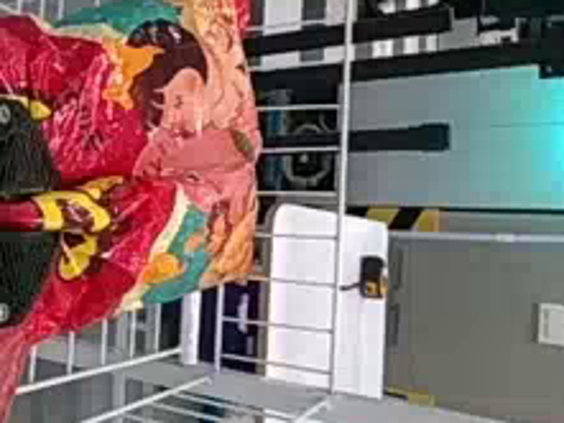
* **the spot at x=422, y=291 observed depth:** 1.90 m.
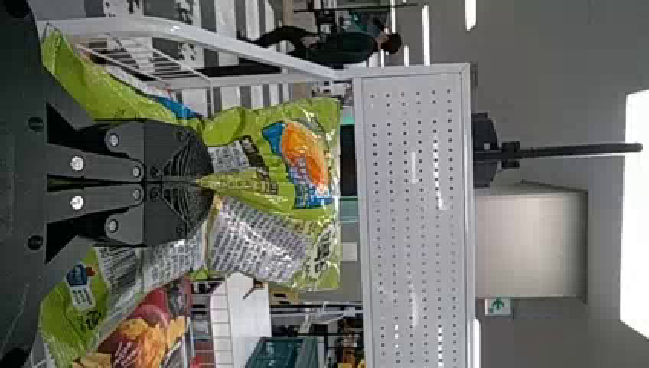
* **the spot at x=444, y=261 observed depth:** 0.57 m.
